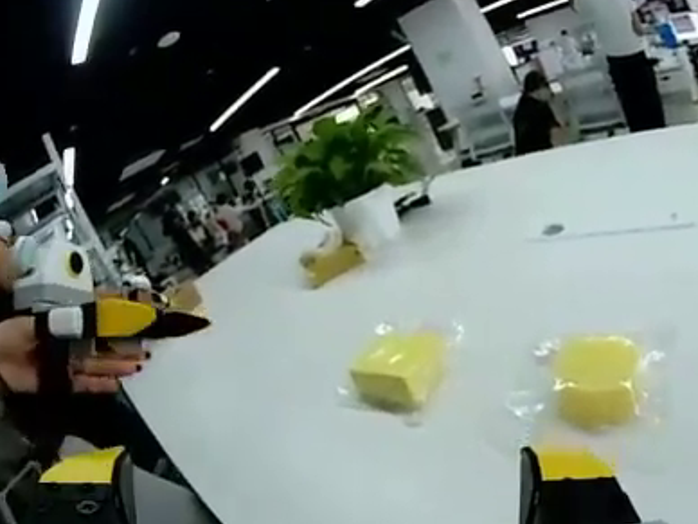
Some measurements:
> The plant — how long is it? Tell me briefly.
Approximately 34.7 cm.
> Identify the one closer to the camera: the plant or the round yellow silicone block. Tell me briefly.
The nearer one is the round yellow silicone block.
